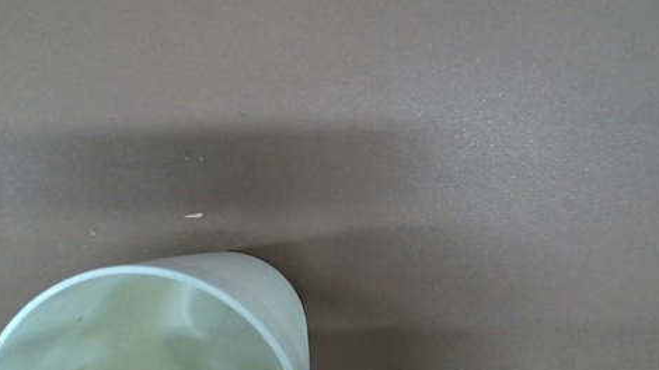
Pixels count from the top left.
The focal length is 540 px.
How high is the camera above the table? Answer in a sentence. It's 192 millimetres up.
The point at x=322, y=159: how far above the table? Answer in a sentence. It's 0 millimetres up.
